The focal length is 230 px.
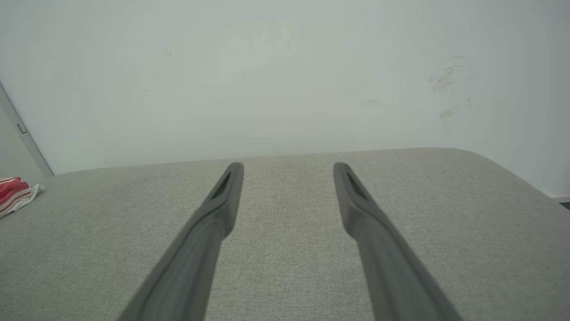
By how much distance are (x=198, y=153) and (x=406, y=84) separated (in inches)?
25.90

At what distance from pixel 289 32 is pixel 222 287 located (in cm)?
57.4

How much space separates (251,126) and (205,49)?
0.246m

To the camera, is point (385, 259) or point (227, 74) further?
point (227, 74)

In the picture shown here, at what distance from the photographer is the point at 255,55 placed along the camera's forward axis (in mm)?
598

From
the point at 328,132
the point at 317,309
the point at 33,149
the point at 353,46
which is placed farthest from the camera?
the point at 33,149

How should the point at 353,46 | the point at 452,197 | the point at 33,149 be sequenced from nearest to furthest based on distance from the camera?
the point at 452,197 < the point at 353,46 < the point at 33,149

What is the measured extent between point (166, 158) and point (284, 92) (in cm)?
46.7

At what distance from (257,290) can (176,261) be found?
0.634 feet

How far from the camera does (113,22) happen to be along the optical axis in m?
0.594

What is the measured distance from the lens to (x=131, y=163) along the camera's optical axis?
0.797 m

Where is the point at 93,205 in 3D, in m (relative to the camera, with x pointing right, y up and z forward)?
(-0.346, -0.081, 0.394)

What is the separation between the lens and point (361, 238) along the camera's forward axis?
78 mm

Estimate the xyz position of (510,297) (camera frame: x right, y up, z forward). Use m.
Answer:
(0.208, -0.126, 0.196)

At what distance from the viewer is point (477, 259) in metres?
0.233

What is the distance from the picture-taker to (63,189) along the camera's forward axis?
47.5 centimetres

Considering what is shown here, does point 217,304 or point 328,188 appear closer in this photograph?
point 217,304

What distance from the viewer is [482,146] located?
64.1 cm

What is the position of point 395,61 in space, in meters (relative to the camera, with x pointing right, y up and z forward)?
(0.283, 0.256, 0.570)

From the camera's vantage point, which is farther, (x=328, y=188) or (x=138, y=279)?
(x=328, y=188)

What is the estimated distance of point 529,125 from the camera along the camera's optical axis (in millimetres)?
601

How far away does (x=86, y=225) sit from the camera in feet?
1.123

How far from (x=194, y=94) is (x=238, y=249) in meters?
0.536
